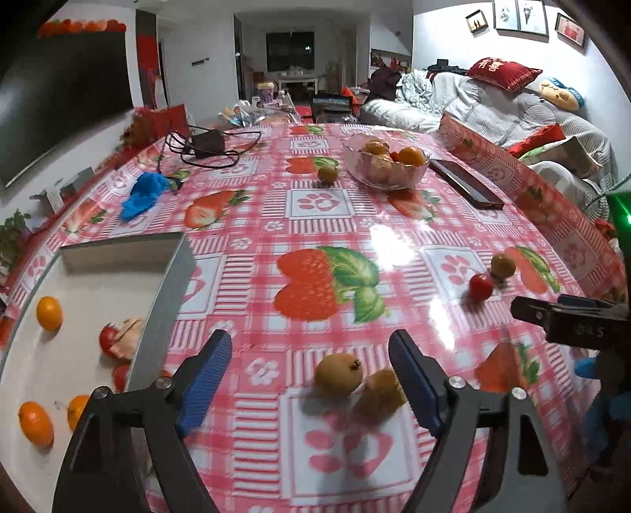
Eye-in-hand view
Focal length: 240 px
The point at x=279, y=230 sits 9.3 inches from the camera.
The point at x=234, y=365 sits 5.5 inches from the camera.
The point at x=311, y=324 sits 6.3 inches from the camera.
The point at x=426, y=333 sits 6.0 inches from the camera.
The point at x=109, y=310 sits 6.3 inches from the camera.
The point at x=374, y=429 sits 4.3 inches from the camera.
